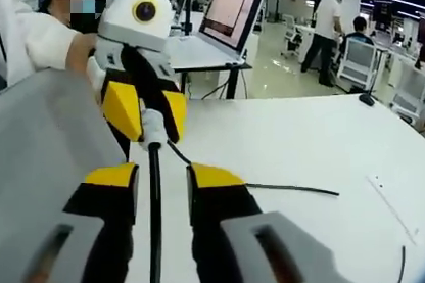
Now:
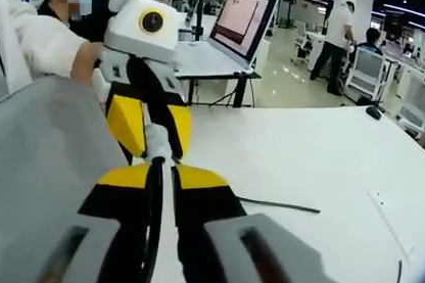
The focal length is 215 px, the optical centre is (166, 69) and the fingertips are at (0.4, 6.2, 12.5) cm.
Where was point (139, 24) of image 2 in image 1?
[132, 13]
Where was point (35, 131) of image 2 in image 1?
[33, 122]
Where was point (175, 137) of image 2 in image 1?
[170, 121]
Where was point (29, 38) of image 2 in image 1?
[25, 32]
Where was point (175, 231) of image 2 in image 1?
[189, 229]
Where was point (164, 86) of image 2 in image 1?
[159, 73]
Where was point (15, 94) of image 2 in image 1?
[12, 87]
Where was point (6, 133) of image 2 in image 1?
[4, 125]
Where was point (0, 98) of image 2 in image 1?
out of view
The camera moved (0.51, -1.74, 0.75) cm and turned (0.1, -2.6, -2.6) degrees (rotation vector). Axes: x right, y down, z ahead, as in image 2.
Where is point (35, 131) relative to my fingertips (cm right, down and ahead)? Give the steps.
Same point in image 1: (33, 122)
Lens distortion: too large to triangulate
Depth ≈ 23.2 cm
Right of the camera ≈ -16.9 cm
Down from the camera ≈ 8.0 cm
Offset = (right, down, depth) - fingertips = (-16.9, 8.0, 23.2) - (0.4, 6.2, 12.5) = (-17.3, 1.8, 10.7) cm
Would the fingertips close on that exact spot? no
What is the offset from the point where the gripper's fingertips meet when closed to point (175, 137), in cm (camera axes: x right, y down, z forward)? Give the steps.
Same point in image 1: (170, 121)
Lens distortion: too large to triangulate
Depth ≈ 16.3 cm
Right of the camera = (x - centre x) * depth / focal length = (175 - 166) * 16.3 / 215 = 0.7 cm
Down from the camera = (y - centre y) * depth / focal length = (137 - 69) * 16.3 / 215 = 5.2 cm
Offset = (right, down, depth) - fingertips = (0.7, 5.2, 16.3) - (0.4, 6.2, 12.5) = (0.3, -1.0, 3.8) cm
Would the fingertips close on that exact spot? no
